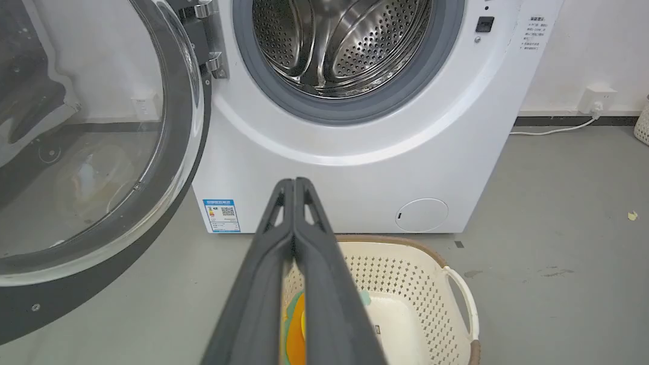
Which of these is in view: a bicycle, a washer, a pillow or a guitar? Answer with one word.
Washer
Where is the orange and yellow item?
In the basket
How much is the distance from pixel <207, 185> to the white washing machine at <340, 164>? Roughly is fine.
278 millimeters
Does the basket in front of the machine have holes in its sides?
Yes, its sides are dotted with small holes.
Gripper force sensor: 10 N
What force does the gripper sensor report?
10 N
